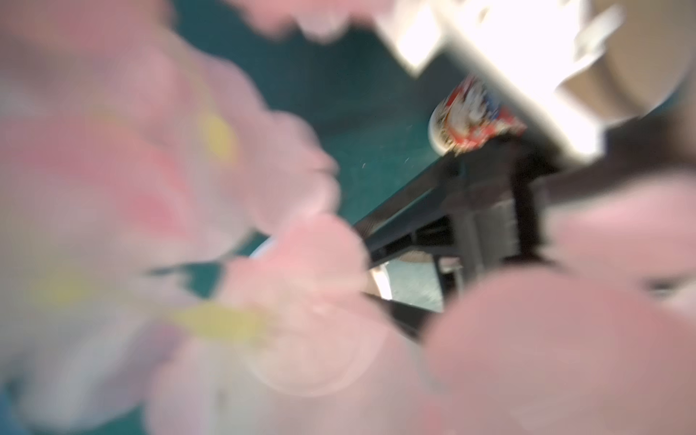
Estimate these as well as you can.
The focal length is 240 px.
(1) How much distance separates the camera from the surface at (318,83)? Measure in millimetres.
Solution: 272 millimetres
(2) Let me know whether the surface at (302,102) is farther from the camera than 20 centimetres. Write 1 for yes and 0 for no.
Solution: 1
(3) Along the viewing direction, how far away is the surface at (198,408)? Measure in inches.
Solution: 3.5 inches
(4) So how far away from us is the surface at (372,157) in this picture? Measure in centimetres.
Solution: 29.0 centimetres
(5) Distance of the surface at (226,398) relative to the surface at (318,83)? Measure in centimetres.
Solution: 28.2 centimetres
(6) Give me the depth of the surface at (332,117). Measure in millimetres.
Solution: 279 millimetres
